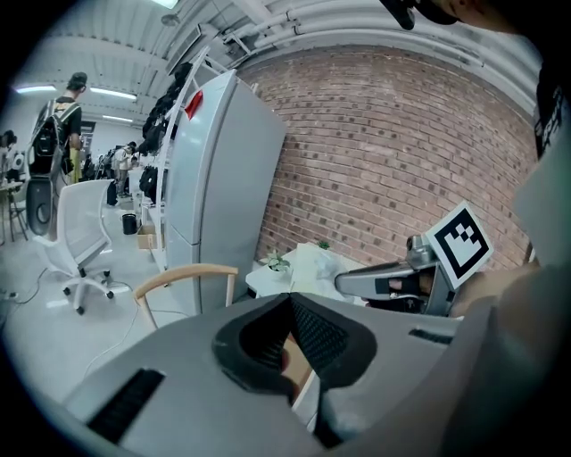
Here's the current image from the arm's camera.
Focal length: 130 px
Is the separation between the point at column 270, row 200 and the camera under 180 centimeters? Reply YES or NO.
=> YES
Find the depth of the point at column 271, row 192. Tell me briefly.
=> Depth: 106.1 centimeters.
Verify: the point at column 176, row 286 has smaller depth from the camera than the point at column 254, row 286. Reply YES or NO.
=> NO
In the actual world, the point at column 271, row 192 is how far from the point at column 254, row 286? Tell me briefly.
=> I get 81.9 centimeters.
please estimate depth for the point at column 188, row 125
Tell me briefly.
=> 53.8 centimeters, roughly.
Work out how far the point at column 350, row 163 is from the camera's viewpoint. Tell me briefly.
=> The depth is 76.0 centimeters.
How far does the camera sit from the point at column 245, row 195? Tell me briefly.
=> 79.4 centimeters or so.
